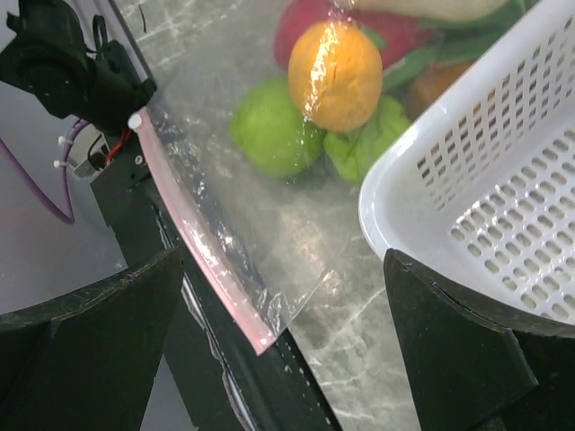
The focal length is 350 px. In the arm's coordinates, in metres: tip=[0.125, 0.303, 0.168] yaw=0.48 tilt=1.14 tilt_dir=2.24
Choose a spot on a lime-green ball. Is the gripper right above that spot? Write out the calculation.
Lime-green ball: at (282, 143)
Going straight down, the gripper lands at: (360, 275)
Error right in the picture ~ -0.045 m
Error up in the picture ~ 0.100 m
Picture right, in the arm's axes = (cos(yaw), sin(yaw)) = (cos(0.48), sin(0.48)) = (0.887, 0.462)
Picture up, in the arm's axes = (-sin(yaw), cos(yaw)) = (-0.462, 0.887)
Move = error right * picture right + error up * picture up = -0.045 * (0.887, 0.462) + 0.100 * (-0.462, 0.887) = (-0.086, 0.068) m
Goal = tip + move = (0.125, 0.303) + (-0.086, 0.068) = (0.039, 0.371) m
Length of the move = sqrt((-0.086)**2 + 0.068**2) = 0.110 m
Lined up (within 0.02 m)? 0.110 >= 0.02, so no
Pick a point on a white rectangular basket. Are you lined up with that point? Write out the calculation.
White rectangular basket: at (470, 195)
Going straight down, the gripper lands at: (360, 275)
Error right in the picture ~ 0.087 m
Error up in the picture ~ 0.059 m
Picture right, in the arm's axes = (cos(yaw), sin(yaw)) = (cos(0.48), sin(0.48)) = (0.887, 0.462)
Picture up, in the arm's axes = (-sin(yaw), cos(yaw)) = (-0.462, 0.887)
Move = error right * picture right + error up * picture up = 0.087 * (0.887, 0.462) + 0.059 * (-0.462, 0.887) = (0.050, 0.093) m
Goal = tip + move = (0.125, 0.303) + (0.050, 0.093) = (0.175, 0.396) m
Length of the move = sqrt(0.050**2 + 0.093**2) = 0.106 m
Lined up (within 0.02 m)? 0.106 >= 0.02, so no
